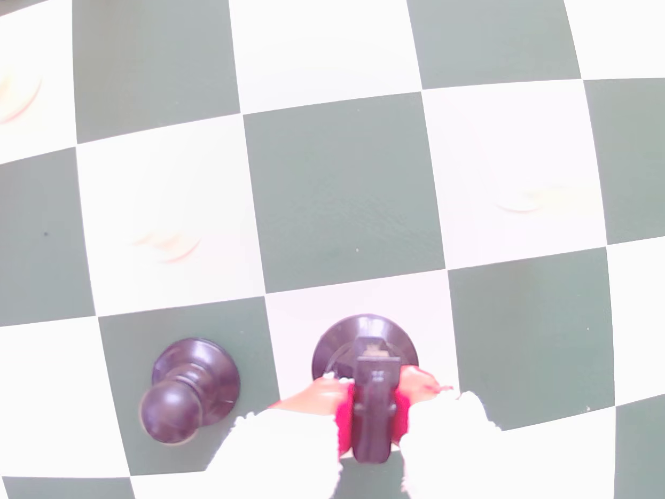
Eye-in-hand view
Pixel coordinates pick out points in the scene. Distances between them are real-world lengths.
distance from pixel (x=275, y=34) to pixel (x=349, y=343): 0.063 m
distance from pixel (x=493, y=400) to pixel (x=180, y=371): 0.063 m
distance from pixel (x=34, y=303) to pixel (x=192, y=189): 0.043 m
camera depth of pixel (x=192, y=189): 0.128 m
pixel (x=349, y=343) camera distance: 0.126 m
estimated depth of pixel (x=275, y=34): 0.127 m
